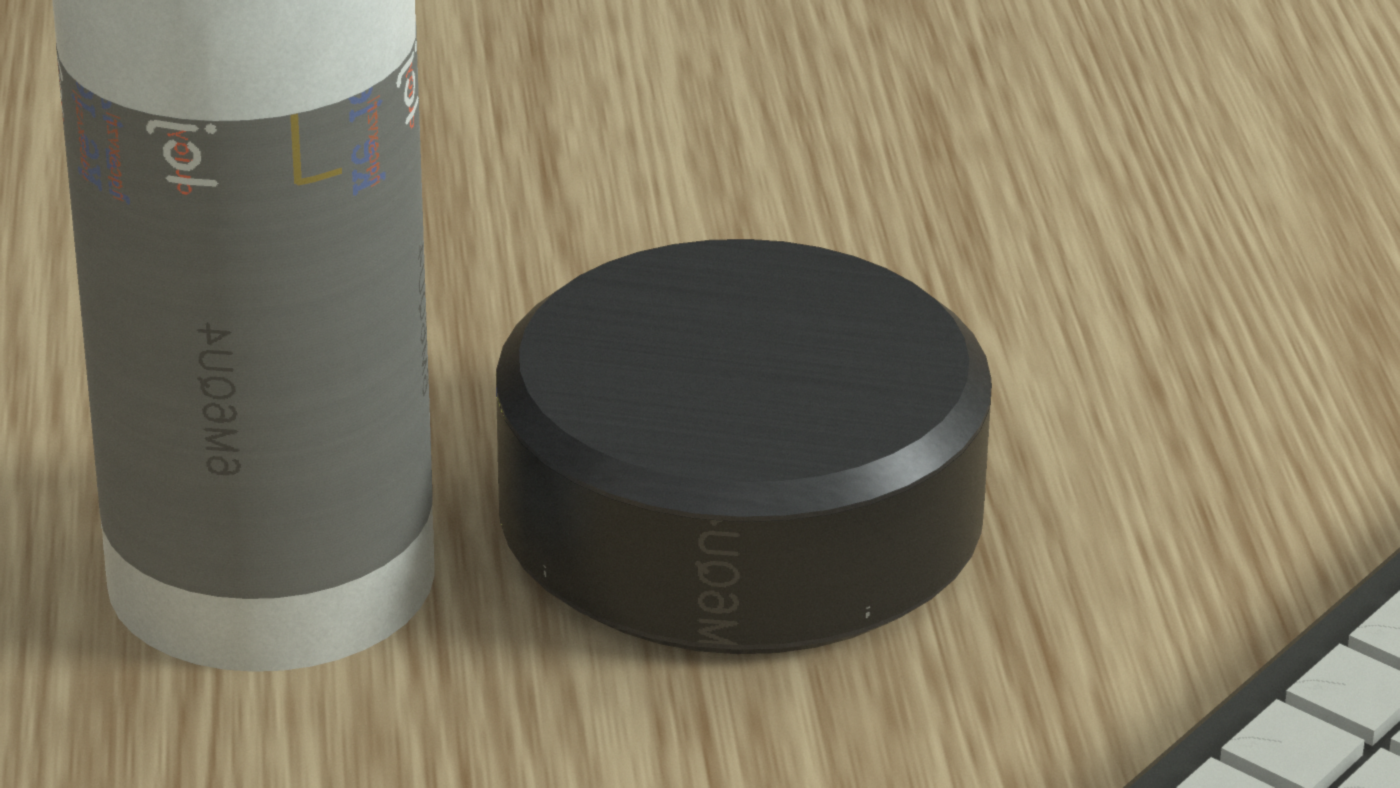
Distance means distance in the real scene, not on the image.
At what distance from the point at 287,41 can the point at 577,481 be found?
97mm

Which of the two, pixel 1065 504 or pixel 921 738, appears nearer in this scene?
pixel 921 738

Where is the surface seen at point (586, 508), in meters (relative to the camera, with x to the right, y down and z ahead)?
(-0.019, 0.019, 0.623)

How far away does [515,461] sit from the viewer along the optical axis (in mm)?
637

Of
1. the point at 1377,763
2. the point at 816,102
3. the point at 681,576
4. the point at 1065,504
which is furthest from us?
the point at 816,102

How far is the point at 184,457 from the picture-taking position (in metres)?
0.607

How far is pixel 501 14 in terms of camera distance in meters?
0.826

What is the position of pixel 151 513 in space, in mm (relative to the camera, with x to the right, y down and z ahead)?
(-89, 19, 617)

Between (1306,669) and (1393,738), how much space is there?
0.024 meters

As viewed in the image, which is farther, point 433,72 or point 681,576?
point 433,72

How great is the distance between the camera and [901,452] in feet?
2.043

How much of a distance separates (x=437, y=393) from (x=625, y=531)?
8.9 centimetres

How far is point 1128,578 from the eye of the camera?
25.70 inches

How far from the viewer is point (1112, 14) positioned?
82.8 centimetres

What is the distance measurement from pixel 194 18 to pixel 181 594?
0.355 feet

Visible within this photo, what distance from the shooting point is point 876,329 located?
2.144ft

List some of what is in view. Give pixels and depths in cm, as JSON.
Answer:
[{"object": "can", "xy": [742, 445], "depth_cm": 62.3}]

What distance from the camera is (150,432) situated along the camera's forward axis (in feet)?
1.992
